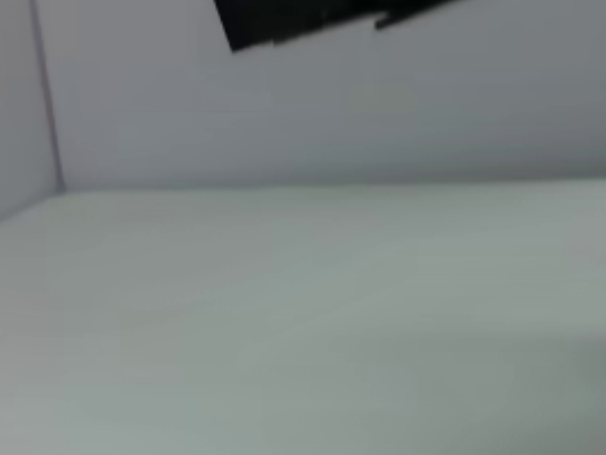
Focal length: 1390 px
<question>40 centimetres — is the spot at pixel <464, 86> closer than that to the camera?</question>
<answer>No</answer>
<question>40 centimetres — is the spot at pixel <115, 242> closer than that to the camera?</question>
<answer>No</answer>
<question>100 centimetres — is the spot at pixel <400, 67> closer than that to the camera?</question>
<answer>Yes</answer>
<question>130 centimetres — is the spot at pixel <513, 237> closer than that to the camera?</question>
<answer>Yes</answer>
